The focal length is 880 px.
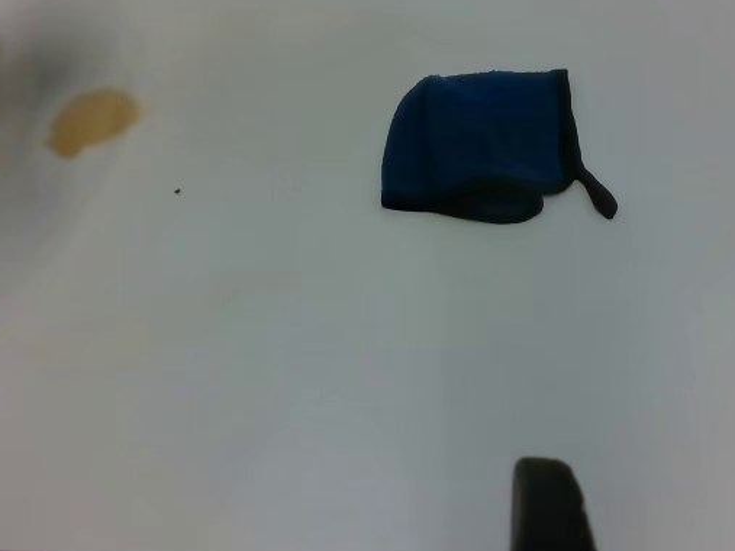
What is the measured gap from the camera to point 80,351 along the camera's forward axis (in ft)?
1.775

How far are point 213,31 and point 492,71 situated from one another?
0.217 metres

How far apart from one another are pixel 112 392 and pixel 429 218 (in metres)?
0.228

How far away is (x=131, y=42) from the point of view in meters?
0.681

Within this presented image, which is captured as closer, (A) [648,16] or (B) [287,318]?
(B) [287,318]

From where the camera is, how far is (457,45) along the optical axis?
67.3 cm

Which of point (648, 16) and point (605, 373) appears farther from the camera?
point (648, 16)

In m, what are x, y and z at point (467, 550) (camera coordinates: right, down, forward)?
(0.053, 0.147, 0.470)

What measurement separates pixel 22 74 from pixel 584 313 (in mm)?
444

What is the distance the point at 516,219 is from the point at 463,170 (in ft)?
0.163

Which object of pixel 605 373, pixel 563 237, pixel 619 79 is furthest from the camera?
pixel 619 79

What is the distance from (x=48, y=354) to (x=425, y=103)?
0.304m

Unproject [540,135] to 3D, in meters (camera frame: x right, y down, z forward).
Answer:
(0.120, -0.097, 0.611)

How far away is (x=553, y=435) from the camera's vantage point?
503mm

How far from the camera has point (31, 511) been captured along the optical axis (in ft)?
1.605

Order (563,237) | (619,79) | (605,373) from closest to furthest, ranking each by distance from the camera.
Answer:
1. (605,373)
2. (563,237)
3. (619,79)

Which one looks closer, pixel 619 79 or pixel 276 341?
pixel 276 341

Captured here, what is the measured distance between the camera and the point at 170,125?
636 mm

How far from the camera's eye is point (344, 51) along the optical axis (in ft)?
2.206

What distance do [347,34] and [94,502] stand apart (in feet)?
1.276

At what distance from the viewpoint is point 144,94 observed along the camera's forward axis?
0.652 meters

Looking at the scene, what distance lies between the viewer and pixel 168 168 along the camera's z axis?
61.5 cm

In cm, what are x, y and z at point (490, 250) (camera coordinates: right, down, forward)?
(8.0, -1.7, 57.3)
